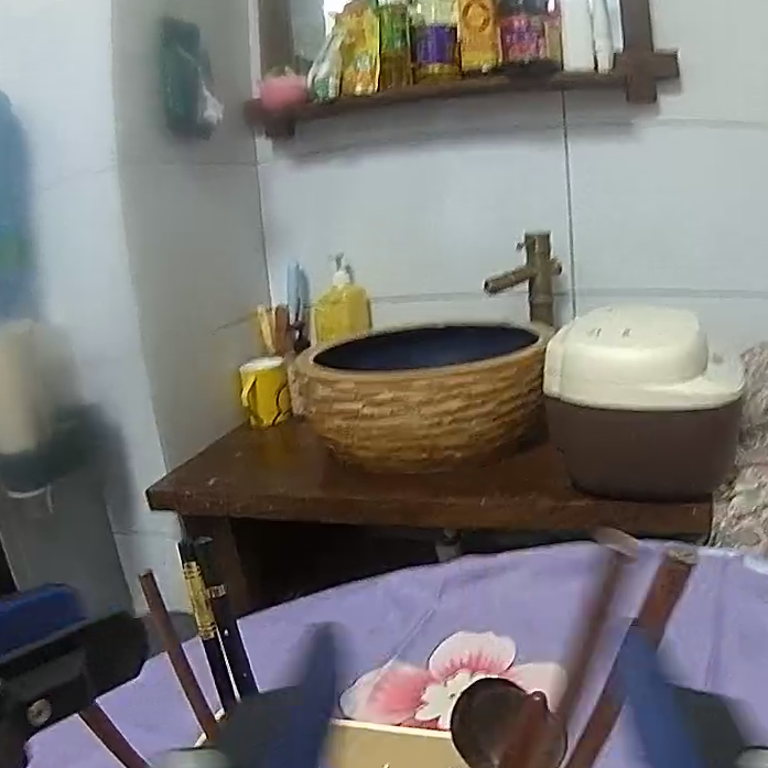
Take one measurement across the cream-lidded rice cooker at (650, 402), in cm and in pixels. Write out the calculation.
True span ≈ 22.0 cm
Edge pixels: (546, 399), (740, 406)
Span in pixels = sqrt((740 - 546)^2 + (406 - 399)^2) = 194 px
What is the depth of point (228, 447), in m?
1.058
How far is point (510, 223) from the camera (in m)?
1.131
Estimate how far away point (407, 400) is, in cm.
82.2
